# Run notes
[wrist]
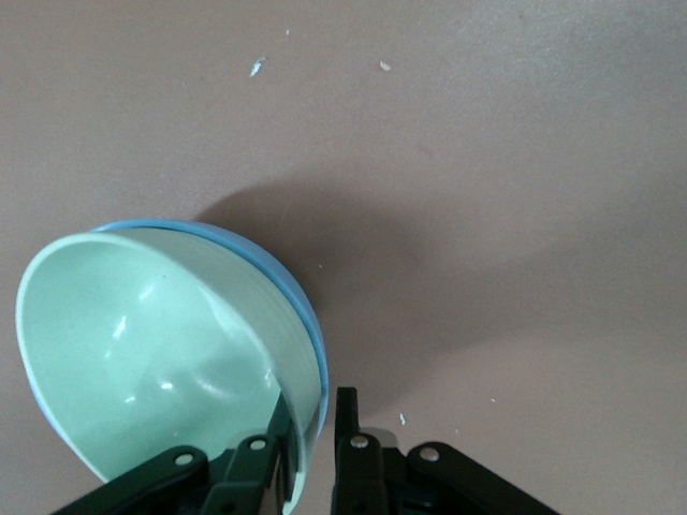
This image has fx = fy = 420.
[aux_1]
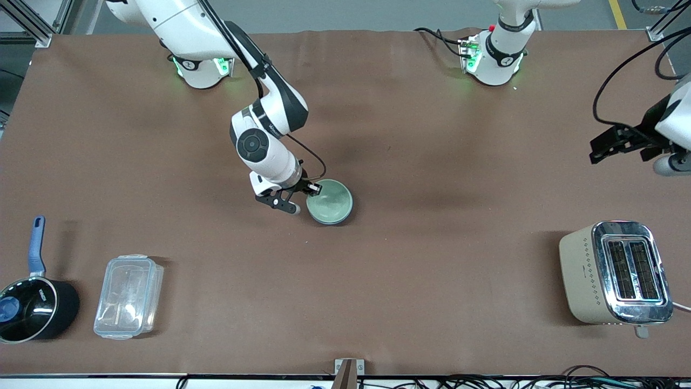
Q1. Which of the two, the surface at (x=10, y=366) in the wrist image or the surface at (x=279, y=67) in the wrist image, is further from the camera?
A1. the surface at (x=10, y=366) in the wrist image

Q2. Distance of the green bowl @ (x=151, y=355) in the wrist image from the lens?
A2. 20.1 centimetres

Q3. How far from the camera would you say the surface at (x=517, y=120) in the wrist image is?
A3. 17.7 centimetres

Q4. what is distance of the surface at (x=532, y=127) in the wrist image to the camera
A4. 17.7 centimetres

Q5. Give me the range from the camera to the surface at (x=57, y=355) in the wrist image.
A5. 17.0 centimetres

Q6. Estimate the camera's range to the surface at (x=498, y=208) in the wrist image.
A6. 18.8 centimetres

